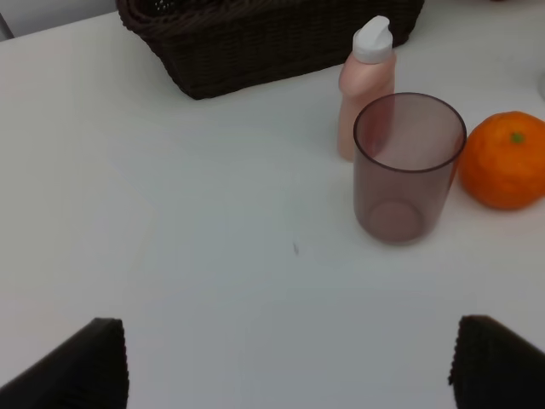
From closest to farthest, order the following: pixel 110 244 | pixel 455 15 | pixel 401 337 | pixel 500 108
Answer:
pixel 401 337, pixel 110 244, pixel 500 108, pixel 455 15

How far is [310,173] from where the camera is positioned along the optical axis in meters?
0.446

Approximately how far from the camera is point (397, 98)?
355 millimetres

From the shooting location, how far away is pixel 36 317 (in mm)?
383

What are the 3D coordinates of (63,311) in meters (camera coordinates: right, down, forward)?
(-0.153, 0.081, 0.385)

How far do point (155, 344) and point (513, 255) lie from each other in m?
0.270

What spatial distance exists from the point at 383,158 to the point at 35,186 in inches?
11.69

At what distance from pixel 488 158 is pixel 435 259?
8.4 cm

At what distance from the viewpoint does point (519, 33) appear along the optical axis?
53.3 centimetres

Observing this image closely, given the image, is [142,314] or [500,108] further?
[500,108]

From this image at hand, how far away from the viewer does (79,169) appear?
18.19 inches

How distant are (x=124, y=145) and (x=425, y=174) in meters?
0.280

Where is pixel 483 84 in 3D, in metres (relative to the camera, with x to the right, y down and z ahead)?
(0.200, -0.110, 0.494)

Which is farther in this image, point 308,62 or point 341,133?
point 308,62

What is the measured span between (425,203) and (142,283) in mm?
215

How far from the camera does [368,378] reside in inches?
13.51

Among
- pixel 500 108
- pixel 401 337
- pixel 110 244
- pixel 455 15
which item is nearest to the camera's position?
pixel 401 337

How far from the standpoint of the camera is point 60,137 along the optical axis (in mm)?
486

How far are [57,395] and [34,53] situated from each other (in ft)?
1.838

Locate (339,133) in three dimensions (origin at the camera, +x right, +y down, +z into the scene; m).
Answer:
(0.057, -0.058, 0.439)

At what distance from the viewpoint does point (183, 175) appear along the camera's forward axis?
45.2 centimetres

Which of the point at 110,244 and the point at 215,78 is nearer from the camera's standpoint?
the point at 110,244

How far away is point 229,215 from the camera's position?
0.425m
